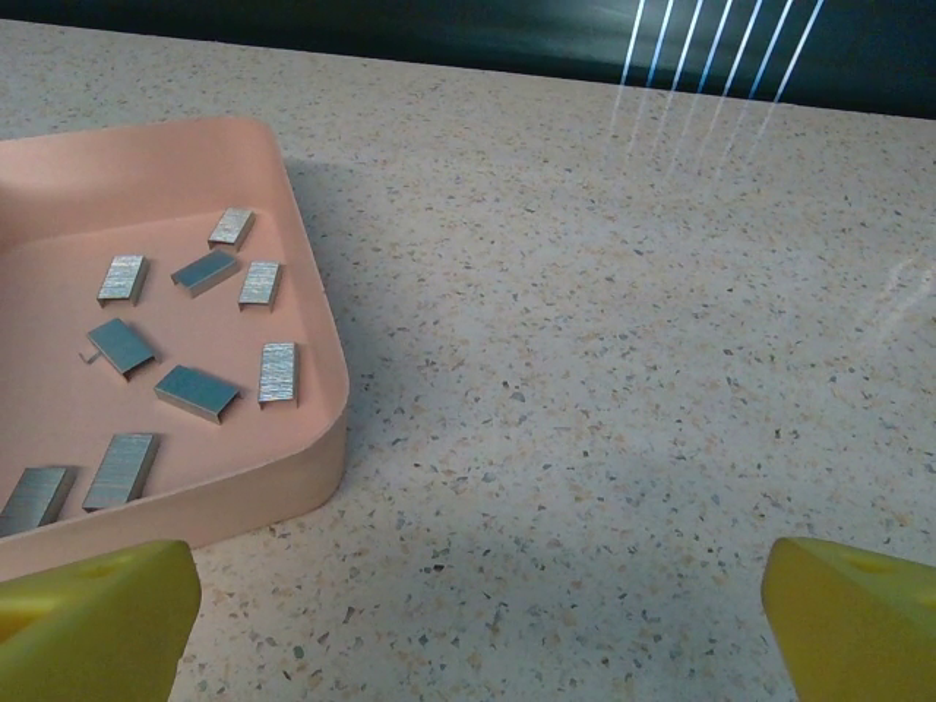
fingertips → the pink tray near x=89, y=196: 24.9 centimeters
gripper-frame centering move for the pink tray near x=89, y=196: left by 16.8 centimeters, then up by 2.6 centimeters
